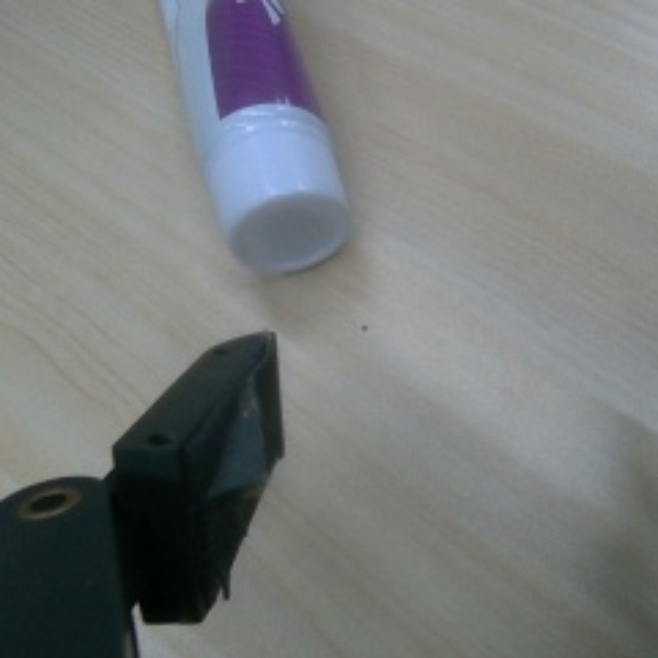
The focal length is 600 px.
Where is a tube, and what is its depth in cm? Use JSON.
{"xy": [259, 130], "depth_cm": 11.9}
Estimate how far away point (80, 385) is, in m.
0.136
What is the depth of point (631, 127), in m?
0.150
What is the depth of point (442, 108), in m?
0.158
